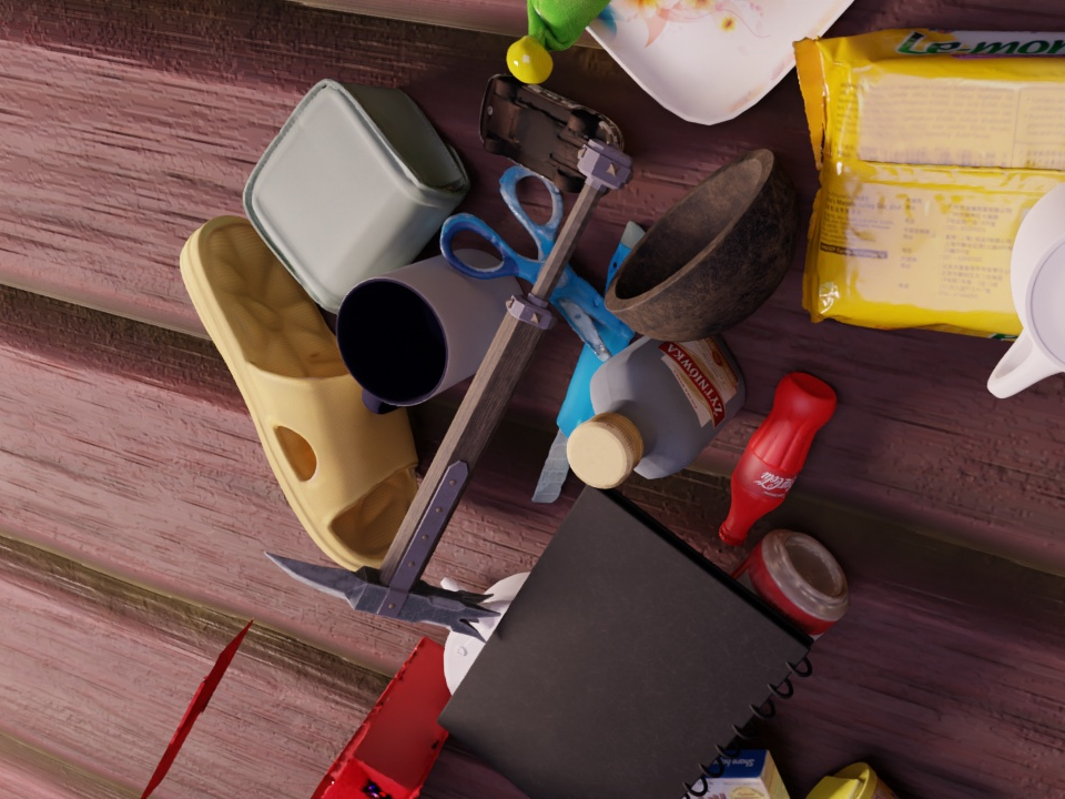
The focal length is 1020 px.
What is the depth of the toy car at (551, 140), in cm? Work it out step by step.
Endpoints: (488, 82), (622, 149)
Physical span ≈ 8.9 cm
Apparent span = √((622 − 488)² + (149 − 82)²) = 150 px
Depth = focal length × physical span / apparent span = 1020 × 8.9 / 150 = 60.5 cm
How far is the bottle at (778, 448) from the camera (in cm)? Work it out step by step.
Endpoints: (816, 377), (729, 545)
Physical span ≈ 11.6 cm
Apparent span = √((816 − 729)² + (545 − 377)²) = 189 px
Depth = focal length × physical span / apparent span = 1020 × 11.6 / 189 = 62.6 cm
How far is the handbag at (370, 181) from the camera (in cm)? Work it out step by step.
Endpoints: (271, 251), (428, 120)
Physical span ≈ 13.1 cm
Apparent span = √((428 − 271)² + (251 − 120)²) = 204 px
Depth = focal length × physical span / apparent span = 1020 × 13.1 / 204 = 65.5 cm
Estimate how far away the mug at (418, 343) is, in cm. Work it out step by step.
Endpoints: (346, 368), (518, 282)
Physical span ≈ 12.2 cm
Apparent span = √((518 − 346)² + (368 − 282)²) = 192 px
Depth = focal length × physical span / apparent span = 1020 × 12.2 / 192 = 64.8 cm
